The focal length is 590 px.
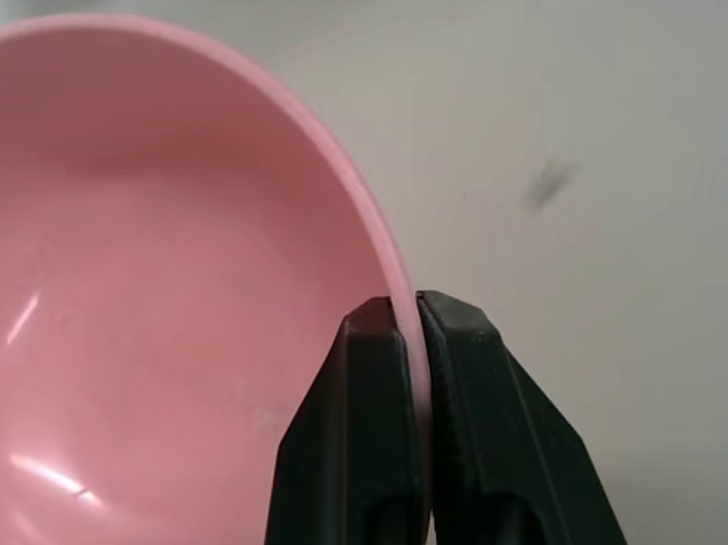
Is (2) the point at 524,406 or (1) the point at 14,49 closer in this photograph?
(2) the point at 524,406

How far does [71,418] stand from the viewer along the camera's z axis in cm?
14.1

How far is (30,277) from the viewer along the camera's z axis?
0.472 ft

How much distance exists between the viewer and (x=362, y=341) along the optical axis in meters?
0.074

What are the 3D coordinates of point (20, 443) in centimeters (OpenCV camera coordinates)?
(-8.5, 4.3, 14.3)

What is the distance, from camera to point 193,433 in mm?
133

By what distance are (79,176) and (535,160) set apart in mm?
128

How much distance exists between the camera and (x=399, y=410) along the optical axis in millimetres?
66

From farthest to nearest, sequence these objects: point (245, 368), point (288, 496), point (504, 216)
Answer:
1. point (504, 216)
2. point (245, 368)
3. point (288, 496)

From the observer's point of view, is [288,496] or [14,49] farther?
[14,49]

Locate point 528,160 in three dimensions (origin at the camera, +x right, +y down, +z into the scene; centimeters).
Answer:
(5.0, -3.4, 18.0)

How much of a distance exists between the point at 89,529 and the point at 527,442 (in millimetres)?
117

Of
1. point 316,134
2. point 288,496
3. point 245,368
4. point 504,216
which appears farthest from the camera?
point 504,216

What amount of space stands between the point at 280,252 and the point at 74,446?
73 millimetres

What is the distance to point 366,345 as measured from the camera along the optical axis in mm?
73

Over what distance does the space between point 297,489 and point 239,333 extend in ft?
0.230

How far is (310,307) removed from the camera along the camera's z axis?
0.118 metres

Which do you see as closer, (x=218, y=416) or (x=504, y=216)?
(x=218, y=416)

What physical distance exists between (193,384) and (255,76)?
7.6cm

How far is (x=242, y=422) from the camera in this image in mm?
129

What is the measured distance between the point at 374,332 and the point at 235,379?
0.064 meters

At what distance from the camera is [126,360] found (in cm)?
13.9

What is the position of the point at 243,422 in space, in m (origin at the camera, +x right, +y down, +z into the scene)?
(-0.027, 0.033, 0.129)
